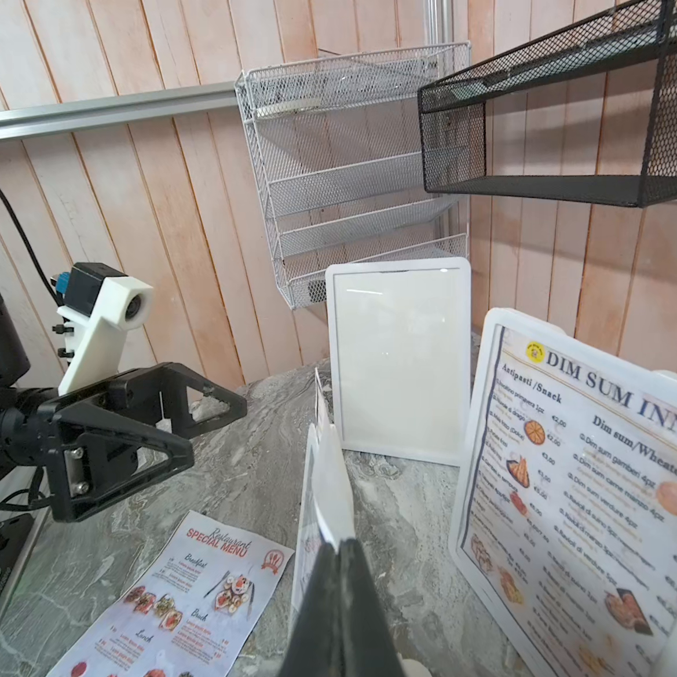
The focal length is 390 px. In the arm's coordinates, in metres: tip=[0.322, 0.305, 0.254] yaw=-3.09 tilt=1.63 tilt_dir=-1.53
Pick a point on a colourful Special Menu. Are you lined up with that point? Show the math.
Colourful Special Menu: pixel (163, 643)
Spot straight below the gripper: (345, 564)
Gap right in the picture ≈ -0.193 m
Gap up in the picture ≈ 0.140 m, after correcting for the viewing angle (in raw pixels, the point is below the landing spot)
Picture right, in the arm's axes = (cos(yaw), sin(yaw)) = (cos(-3.09), sin(-3.09)) = (-0.999, -0.052)
Picture up, in the arm's axes = (-sin(yaw), cos(yaw)) = (0.052, -0.999)
Move = gap right × picture right + gap up × picture up = -0.193 × (-0.999, -0.052) + 0.140 × (0.052, -0.999) = (0.200, -0.130) m
Target = tip + move = (0.322, 0.305) + (0.200, -0.130) = (0.522, 0.175) m
Distance to move = √(0.200² + (-0.130)²) = 0.239 m
Lined up (within 0.02 m)? 0.239 ≥ 0.02, so no
